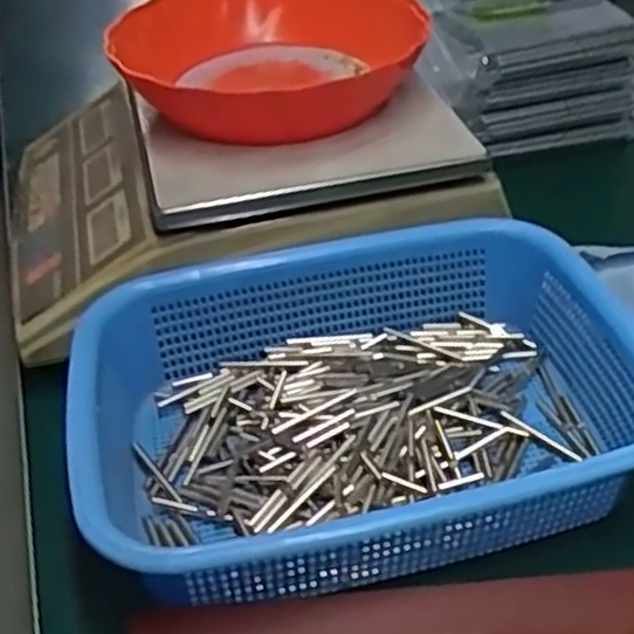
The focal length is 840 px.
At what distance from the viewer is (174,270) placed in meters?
0.489

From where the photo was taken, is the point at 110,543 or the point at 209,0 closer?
the point at 110,543

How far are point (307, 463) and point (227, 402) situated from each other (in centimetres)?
7.1

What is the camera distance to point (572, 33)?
0.685 meters

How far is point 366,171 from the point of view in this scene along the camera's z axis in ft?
1.623

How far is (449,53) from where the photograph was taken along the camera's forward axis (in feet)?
2.248

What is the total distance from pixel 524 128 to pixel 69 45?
546 mm

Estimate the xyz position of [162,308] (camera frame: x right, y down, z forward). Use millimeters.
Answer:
(-89, -5, 487)

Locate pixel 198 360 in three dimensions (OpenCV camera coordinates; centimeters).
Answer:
(-7.2, 2.6, 51.2)

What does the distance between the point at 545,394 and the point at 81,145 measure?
0.376 m

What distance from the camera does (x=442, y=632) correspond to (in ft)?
1.124

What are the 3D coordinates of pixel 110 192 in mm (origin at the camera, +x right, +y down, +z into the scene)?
(-133, -80, 546)

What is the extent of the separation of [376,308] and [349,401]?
80mm

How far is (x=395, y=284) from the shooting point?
0.523 metres

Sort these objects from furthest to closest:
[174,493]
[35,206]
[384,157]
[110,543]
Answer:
[35,206] → [384,157] → [174,493] → [110,543]

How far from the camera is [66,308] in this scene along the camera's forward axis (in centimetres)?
48.9

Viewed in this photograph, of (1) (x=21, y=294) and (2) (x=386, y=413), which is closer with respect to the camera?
(2) (x=386, y=413)

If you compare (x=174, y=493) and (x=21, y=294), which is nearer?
(x=174, y=493)

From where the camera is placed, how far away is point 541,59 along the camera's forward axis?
67.6cm

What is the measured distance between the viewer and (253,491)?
0.438m

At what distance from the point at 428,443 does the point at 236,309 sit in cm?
14.0

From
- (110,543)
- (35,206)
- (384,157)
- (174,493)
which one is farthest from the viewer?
(35,206)

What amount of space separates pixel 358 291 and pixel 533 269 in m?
0.111
